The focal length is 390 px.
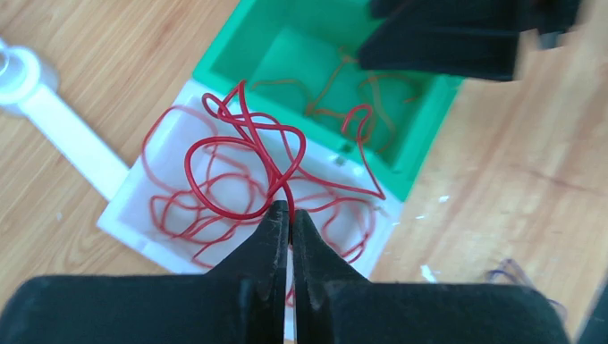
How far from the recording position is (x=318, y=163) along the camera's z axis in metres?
0.265

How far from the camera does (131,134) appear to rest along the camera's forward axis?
0.349 meters

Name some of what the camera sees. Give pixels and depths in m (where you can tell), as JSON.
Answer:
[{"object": "white bin", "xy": [130, 207], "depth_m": 0.261}, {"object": "red cable", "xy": [242, 158]}]

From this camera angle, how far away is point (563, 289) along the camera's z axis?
0.311 metres

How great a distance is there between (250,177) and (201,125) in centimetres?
6.4

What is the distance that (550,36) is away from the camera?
0.175 m

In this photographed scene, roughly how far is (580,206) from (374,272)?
0.595 feet

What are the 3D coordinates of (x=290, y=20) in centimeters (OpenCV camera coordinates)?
(-1.3, -14.1, 35.7)

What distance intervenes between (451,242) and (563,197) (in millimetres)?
103

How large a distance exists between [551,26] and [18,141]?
0.420 meters

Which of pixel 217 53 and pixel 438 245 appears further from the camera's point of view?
pixel 438 245

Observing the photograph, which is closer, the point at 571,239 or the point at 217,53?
the point at 217,53

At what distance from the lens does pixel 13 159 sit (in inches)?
13.65

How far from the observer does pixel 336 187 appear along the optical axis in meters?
0.297

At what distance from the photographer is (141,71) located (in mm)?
362

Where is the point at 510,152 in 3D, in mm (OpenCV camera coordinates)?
(179, -17, 336)

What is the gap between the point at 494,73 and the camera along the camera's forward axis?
0.187 m
